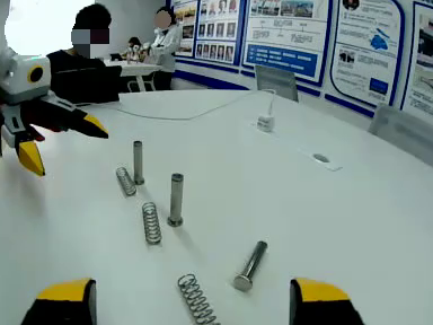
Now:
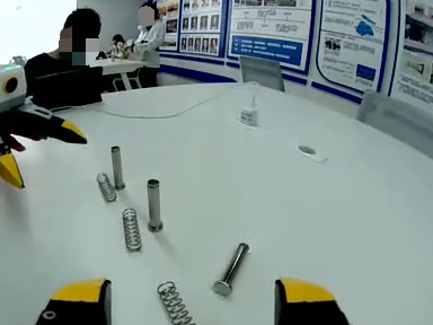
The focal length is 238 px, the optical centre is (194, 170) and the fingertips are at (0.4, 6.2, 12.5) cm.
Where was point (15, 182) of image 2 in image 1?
[35, 169]
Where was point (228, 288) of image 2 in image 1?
[248, 283]
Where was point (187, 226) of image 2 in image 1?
[205, 223]
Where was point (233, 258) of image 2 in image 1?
[253, 255]
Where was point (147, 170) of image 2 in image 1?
[165, 168]
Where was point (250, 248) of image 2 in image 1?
[268, 247]
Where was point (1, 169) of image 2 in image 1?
[22, 156]
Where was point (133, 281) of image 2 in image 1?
[152, 273]
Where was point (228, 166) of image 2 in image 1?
[245, 168]
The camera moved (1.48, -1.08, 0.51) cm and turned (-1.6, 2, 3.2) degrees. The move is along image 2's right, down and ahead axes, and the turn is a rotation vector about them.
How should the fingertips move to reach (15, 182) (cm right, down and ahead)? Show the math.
In image 1: (35, 169)
Lens distortion: too large to triangulate
Estimated depth ≈ 20.4 cm
Right of the camera ≈ -19.3 cm
Down from the camera ≈ 1.2 cm
From the fingertips = (right, down, depth) − fingertips = (-19.3, 1.2, 20.4) − (0.4, 6.2, 12.5) = (-19.7, -5.0, 7.9) cm
If I closed now, would that point be between the fingertips? no
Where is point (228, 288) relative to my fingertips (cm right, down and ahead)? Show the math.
In image 1: (248, 283)
Lens distortion: too large to triangulate
Estimated depth ≈ 17.4 cm
Right of the camera ≈ 2.8 cm
Down from the camera ≈ 9.5 cm
From the fingertips = (right, down, depth) − fingertips = (2.8, 9.5, 17.4) − (0.4, 6.2, 12.5) = (2.4, 3.3, 4.9) cm
If I closed now, would that point be between the fingertips? no
